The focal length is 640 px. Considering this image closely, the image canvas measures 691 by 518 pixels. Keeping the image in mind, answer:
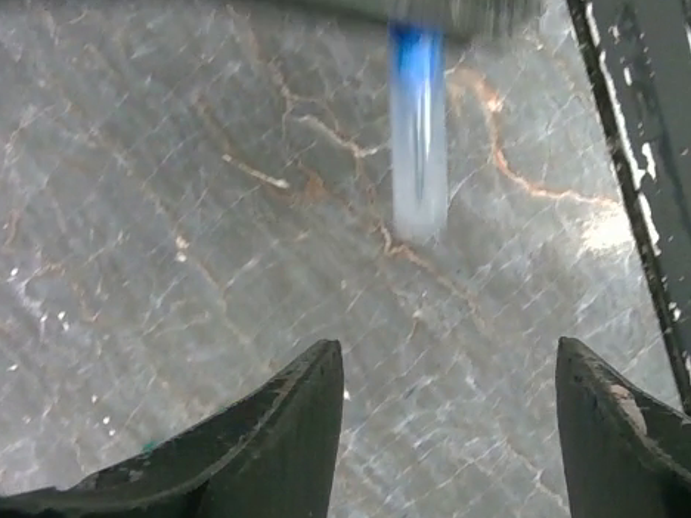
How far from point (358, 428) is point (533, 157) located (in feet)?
0.539

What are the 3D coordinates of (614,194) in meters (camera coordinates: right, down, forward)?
(0.124, -0.030, 0.278)

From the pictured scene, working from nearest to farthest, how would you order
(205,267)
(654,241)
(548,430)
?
(654,241) < (548,430) < (205,267)

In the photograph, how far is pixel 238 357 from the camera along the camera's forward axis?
13.38 inches

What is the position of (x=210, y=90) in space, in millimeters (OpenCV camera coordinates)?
(-61, -78, 312)

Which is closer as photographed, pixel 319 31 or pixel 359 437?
pixel 319 31

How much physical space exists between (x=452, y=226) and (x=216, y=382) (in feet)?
0.488

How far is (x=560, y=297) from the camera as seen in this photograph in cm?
29.4

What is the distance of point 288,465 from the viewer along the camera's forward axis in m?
0.100

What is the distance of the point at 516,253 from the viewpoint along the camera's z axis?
0.295m

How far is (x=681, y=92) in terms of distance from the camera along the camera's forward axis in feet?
0.858

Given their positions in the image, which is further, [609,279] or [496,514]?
[496,514]

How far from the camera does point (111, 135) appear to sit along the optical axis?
1.075ft

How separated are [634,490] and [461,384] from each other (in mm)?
241

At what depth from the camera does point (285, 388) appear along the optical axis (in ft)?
0.368

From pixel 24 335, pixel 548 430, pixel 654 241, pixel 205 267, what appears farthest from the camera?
pixel 24 335

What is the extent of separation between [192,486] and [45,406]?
1.105 feet

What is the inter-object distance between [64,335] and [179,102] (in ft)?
0.455

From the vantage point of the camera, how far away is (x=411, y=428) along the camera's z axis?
32.7cm

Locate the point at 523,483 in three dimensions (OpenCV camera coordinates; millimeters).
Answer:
(93, 117, 320)

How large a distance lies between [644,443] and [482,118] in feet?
0.738

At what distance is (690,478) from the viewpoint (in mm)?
65
